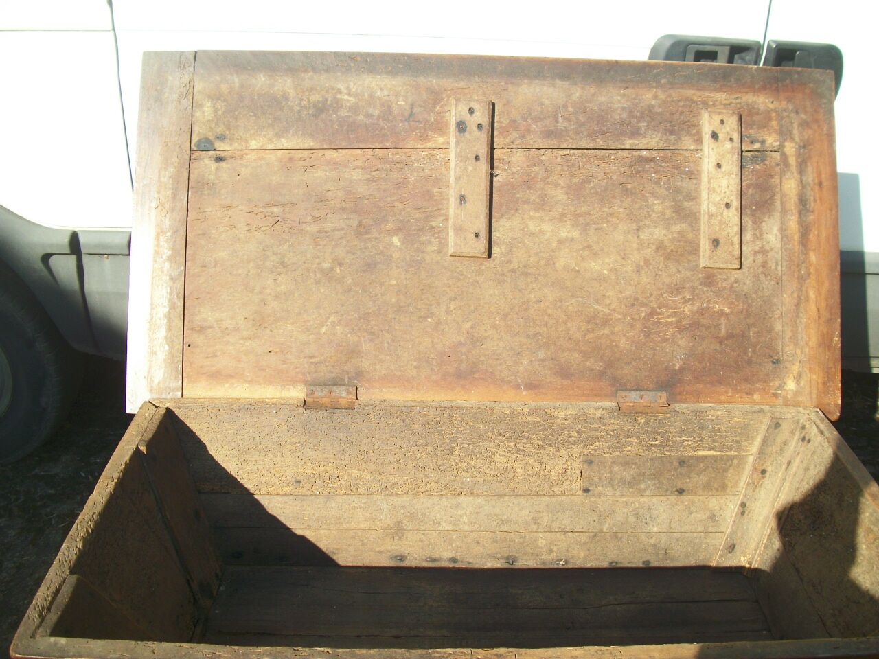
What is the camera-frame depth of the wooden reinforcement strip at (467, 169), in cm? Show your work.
Edge pixels: (471, 100), (469, 257)
True span parallel to the image plane: about 23.5 cm
Span in pixels = sqrt((471 - 469)^2 + (257 - 100)^2) = 157 px
Focal length: about 810 px
Depth = focal length * true span / span in pixels = 810 * 23.5 / 157 = 121.2 cm
